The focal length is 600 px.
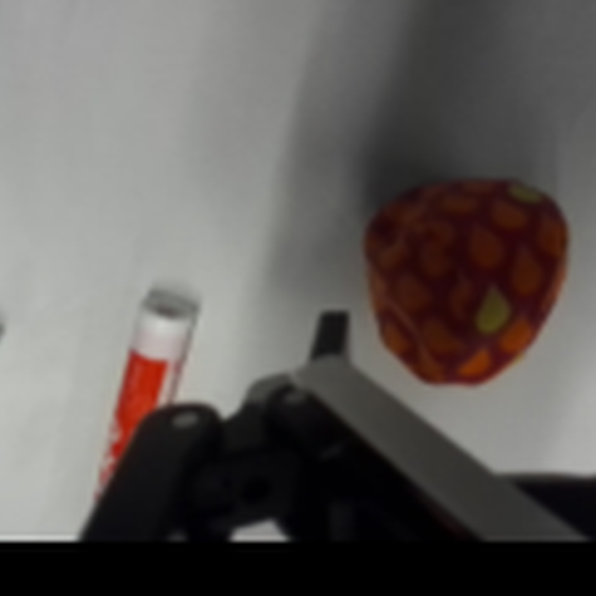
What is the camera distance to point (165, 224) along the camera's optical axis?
0.209 metres

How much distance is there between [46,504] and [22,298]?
0.276ft

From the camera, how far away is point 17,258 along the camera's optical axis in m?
0.217

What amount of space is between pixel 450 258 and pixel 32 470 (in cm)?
18.2

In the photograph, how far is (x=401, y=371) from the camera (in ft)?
0.730

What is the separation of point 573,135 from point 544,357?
8.3 cm

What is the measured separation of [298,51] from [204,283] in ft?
0.279

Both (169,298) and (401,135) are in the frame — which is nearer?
(401,135)

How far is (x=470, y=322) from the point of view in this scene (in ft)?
0.508

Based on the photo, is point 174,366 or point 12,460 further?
point 12,460

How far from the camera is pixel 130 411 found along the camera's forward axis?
218 millimetres

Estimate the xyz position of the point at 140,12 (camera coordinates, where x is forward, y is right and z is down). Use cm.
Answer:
(18.5, -4.8, -8.8)

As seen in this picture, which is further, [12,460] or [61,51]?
[12,460]

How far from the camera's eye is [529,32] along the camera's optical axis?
176 millimetres

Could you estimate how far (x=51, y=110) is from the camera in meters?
0.198

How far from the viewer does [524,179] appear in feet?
0.632

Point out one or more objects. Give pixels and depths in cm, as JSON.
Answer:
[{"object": "red ball", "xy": [470, 278], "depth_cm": 15.3}, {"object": "red marker", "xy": [150, 371], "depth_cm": 21.3}, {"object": "bare table", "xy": [135, 76], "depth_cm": 19.2}]

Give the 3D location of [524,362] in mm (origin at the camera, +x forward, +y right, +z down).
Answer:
(217, 85, 24)
